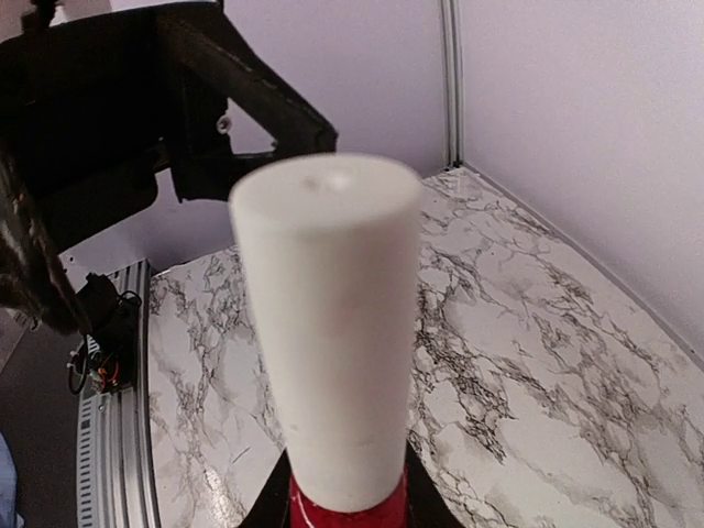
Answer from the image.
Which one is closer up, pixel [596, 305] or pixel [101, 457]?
Pretty sure it's pixel [101, 457].

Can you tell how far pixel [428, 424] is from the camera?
The camera is 39.4cm from pixel [428, 424].

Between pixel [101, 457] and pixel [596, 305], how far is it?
73.2cm

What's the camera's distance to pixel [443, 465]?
Estimated at 35.3cm.

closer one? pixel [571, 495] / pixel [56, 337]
That's pixel [571, 495].

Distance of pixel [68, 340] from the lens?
It's roughly 58.0cm from the lens.

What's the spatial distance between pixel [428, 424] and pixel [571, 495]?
18.4cm or so.

